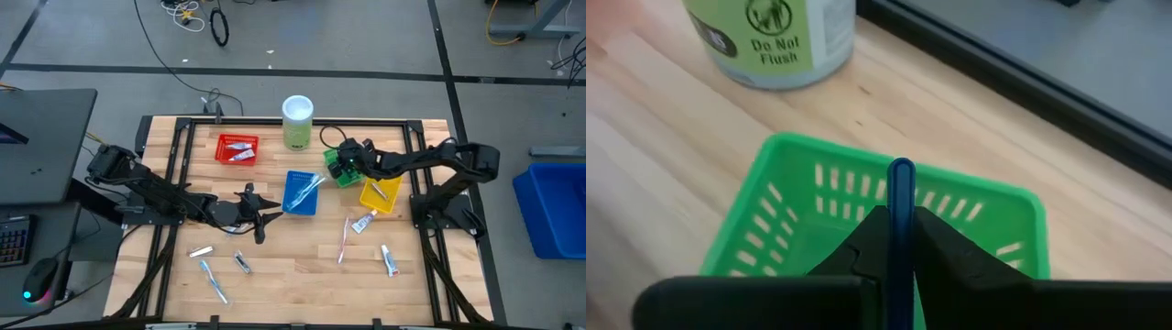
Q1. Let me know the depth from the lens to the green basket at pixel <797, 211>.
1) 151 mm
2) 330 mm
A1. 1

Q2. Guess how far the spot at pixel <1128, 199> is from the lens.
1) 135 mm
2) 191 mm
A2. 2

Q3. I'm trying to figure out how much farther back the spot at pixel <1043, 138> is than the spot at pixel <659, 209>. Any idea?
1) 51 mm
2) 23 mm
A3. 1

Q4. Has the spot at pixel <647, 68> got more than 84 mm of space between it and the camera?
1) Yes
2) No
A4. 1

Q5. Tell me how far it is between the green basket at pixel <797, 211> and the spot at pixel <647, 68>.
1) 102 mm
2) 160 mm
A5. 2

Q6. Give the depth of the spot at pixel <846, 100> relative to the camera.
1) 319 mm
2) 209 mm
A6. 2

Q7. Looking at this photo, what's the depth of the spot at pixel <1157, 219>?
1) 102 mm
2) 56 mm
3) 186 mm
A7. 3

